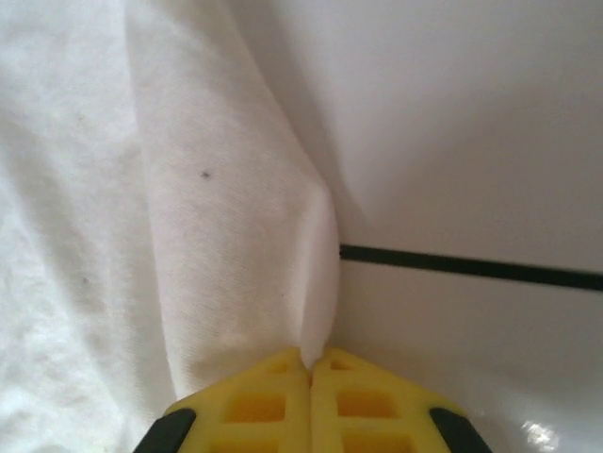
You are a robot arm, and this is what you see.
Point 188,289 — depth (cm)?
About 9.9 cm.
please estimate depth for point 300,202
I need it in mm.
About 90 mm.
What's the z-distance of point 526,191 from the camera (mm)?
About 74 mm.
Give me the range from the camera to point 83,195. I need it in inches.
About 4.7 in.
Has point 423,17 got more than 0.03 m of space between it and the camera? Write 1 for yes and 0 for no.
1
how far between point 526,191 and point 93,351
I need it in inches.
About 5.7 in.
